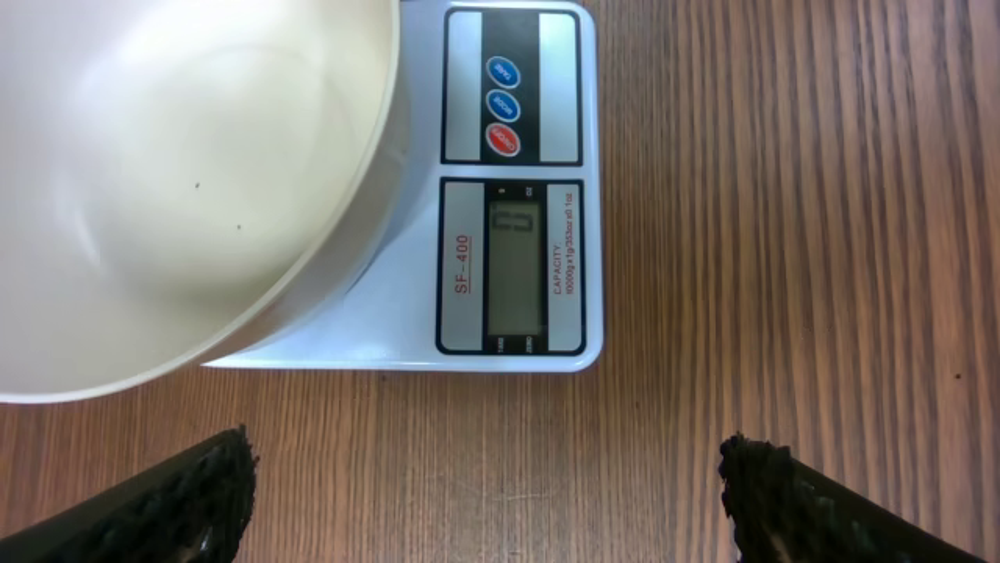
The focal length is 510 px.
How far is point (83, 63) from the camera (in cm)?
19.1
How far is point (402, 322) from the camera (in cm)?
19.1
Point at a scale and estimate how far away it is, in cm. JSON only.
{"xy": [474, 297], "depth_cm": 19.2}
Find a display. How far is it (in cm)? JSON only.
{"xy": [516, 216], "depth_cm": 19.6}
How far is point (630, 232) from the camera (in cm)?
21.0
